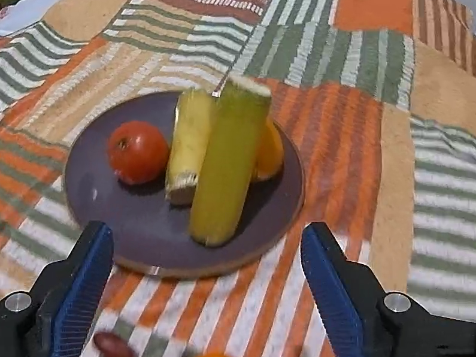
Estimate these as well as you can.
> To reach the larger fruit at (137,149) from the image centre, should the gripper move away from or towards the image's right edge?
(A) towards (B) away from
B
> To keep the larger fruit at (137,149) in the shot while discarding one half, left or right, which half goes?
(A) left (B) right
B
